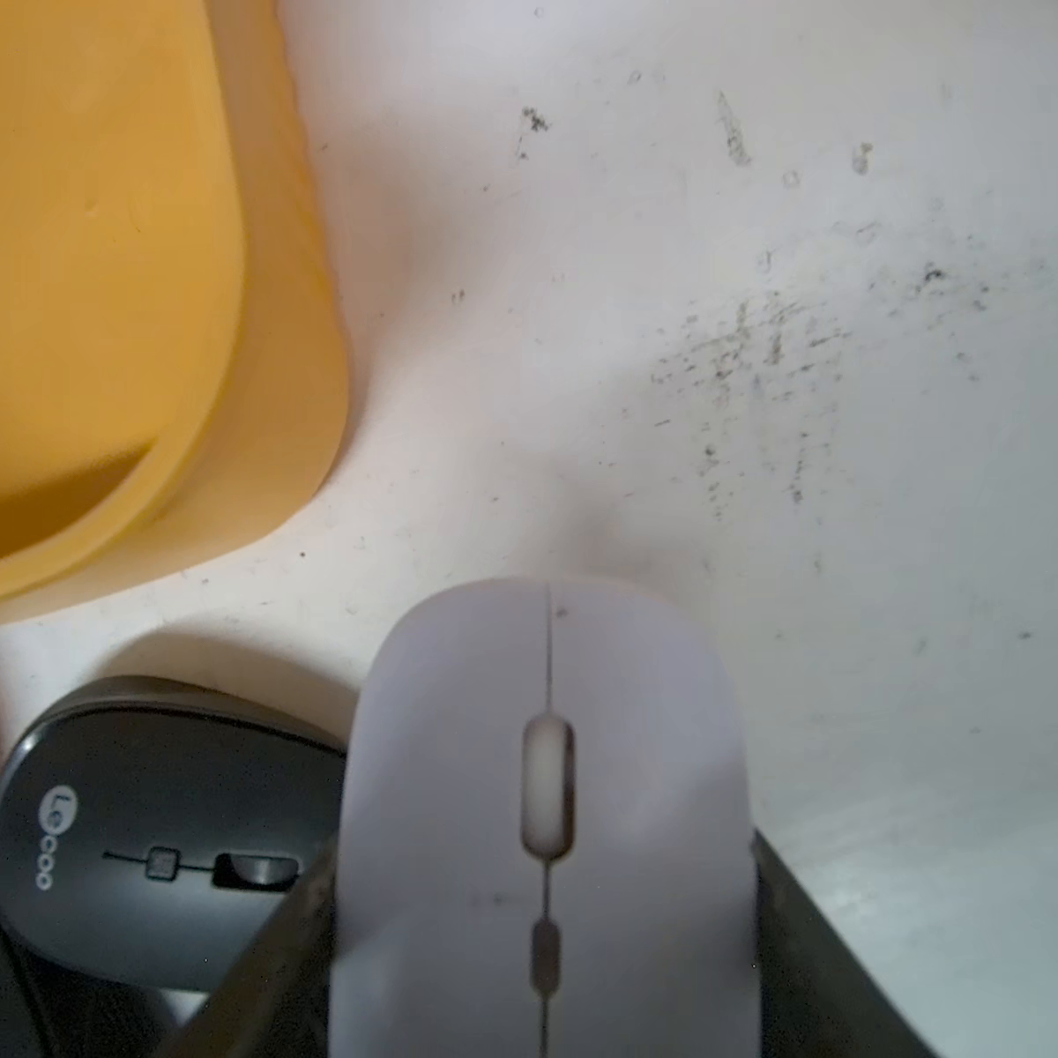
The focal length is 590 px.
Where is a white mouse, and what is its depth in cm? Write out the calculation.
Pixel: (547, 868)
Opposite edges: (341, 819), (750, 819)
Size in pixels = 750 - 341 = 409 px
Physical size ≈ 5.4 cm
Distance from the camera = focal length · physical size / size in pixels = 590 · 5.4 / 409 = 7.8 cm
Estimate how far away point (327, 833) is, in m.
0.13
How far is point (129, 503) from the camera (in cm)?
9.8
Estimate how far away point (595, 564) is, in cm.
15.0
